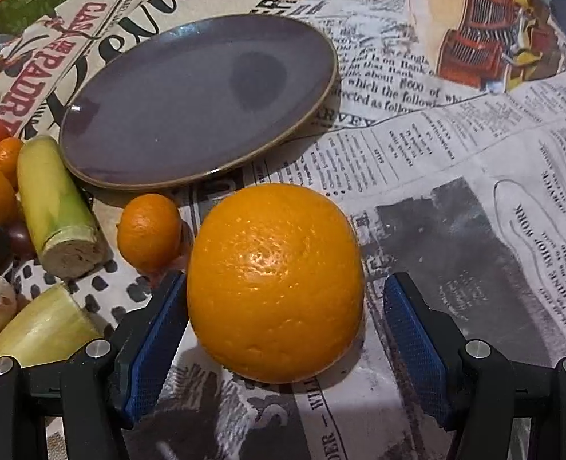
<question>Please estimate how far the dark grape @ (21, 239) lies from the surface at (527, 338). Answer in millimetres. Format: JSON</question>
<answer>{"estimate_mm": 257}</answer>
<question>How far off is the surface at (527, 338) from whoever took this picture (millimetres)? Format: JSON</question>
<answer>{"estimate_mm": 113}</answer>
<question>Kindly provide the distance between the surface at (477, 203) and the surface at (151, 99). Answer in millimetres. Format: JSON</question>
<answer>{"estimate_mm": 219}</answer>
